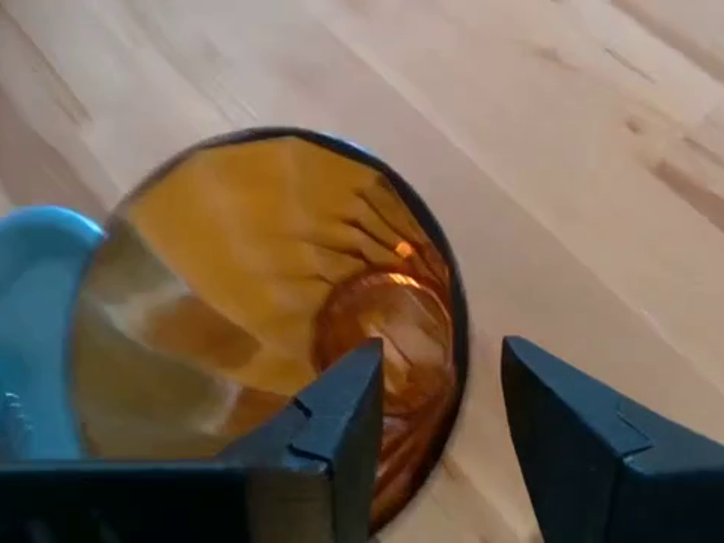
how far between the surface at (103, 171) and the surface at (465, 240)
Answer in inches. Number only.

7.9

how far between the surface at (67, 190) and the surface at (6, 71)
Answer in inches. Number only.

3.9

how far between the surface at (42, 273) and the surface at (708, 130)
Answer in inches. Number only.

12.8

What distance separates the surface at (708, 130) from the camera? Answer in inches. Number only.

7.2

Depth estimate for the surface at (103, 171), please. Answer in inches. Number only.

10.9

how far away is the surface at (42, 273) from the camera in this shot
Answer in inches. Number only.

10.9

